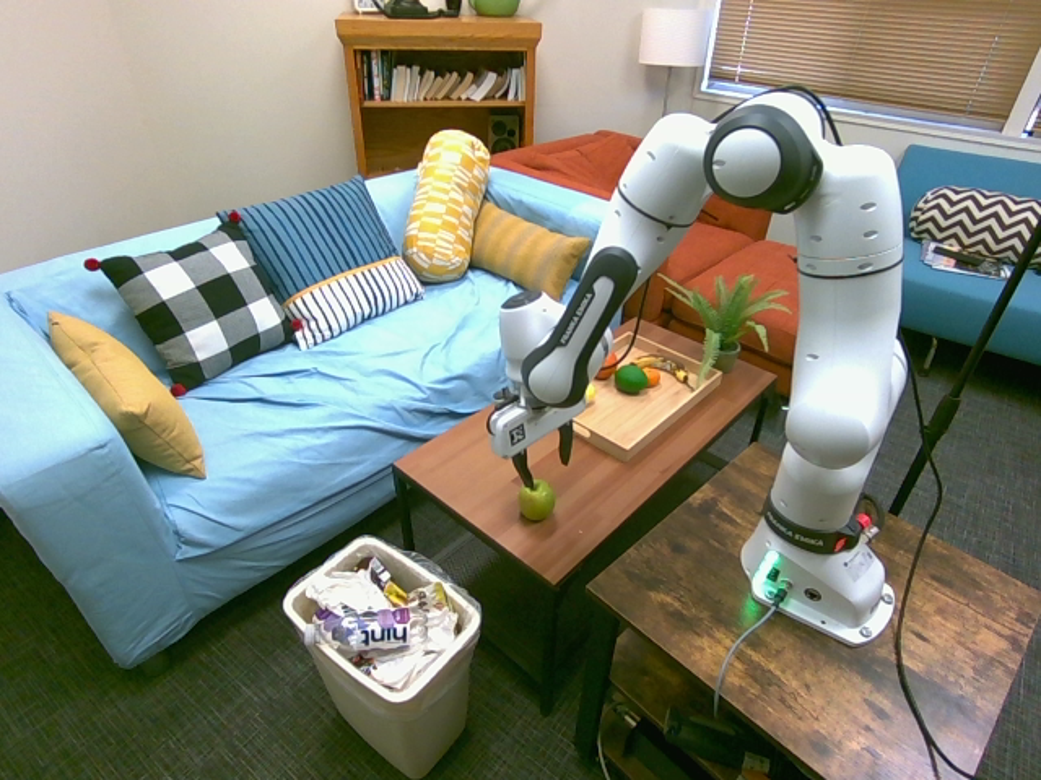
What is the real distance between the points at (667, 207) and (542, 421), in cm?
44.1
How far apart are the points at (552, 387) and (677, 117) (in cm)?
37.6
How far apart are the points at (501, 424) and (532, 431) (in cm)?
7.2
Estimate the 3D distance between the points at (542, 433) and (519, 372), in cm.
13.1
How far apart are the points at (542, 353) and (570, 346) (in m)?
0.044
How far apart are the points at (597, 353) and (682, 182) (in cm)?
27.7
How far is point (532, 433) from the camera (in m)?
1.093
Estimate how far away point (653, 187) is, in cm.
77.8
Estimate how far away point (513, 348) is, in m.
1.011
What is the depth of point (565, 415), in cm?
113.3
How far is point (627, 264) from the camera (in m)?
0.814
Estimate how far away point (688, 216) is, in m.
0.807
